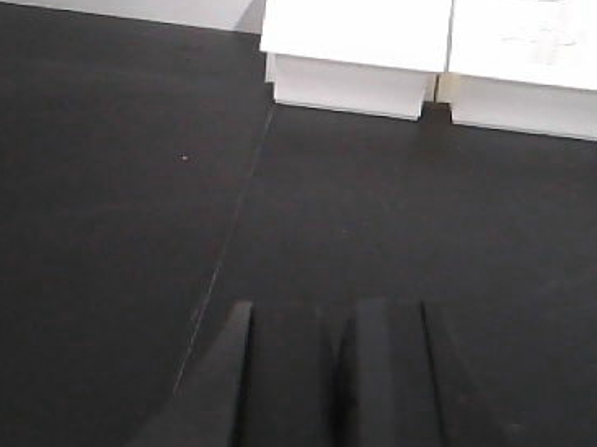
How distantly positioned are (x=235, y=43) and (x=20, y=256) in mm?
438

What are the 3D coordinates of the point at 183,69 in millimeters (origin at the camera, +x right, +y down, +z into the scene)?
(-108, -143, 748)

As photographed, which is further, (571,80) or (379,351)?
(571,80)

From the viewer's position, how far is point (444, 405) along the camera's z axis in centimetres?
9.2

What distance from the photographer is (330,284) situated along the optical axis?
45.8 centimetres

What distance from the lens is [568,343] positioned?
0.429m

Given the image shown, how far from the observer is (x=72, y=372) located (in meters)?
0.380

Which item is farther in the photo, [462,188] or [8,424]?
[462,188]

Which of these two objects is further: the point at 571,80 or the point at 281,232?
the point at 571,80

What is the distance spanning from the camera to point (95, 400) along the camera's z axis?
365mm

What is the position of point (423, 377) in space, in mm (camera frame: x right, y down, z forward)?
(15, 18, 96)

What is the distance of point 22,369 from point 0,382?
11 millimetres

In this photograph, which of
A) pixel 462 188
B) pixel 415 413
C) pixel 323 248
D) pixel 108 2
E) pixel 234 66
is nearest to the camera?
pixel 415 413

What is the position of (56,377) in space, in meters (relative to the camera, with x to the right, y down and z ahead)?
(-0.108, 0.068, 0.376)

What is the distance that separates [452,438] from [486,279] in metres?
0.400

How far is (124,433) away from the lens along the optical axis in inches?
13.75

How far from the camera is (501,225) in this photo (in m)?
0.534

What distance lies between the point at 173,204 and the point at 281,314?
418 millimetres

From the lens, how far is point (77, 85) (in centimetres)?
68.7

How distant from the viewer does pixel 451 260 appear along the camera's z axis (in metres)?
0.491

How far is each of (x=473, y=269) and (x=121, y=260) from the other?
0.205 metres

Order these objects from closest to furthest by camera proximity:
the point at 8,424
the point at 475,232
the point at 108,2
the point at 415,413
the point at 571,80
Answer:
the point at 415,413 < the point at 8,424 < the point at 475,232 < the point at 571,80 < the point at 108,2

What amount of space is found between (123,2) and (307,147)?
0.372 meters
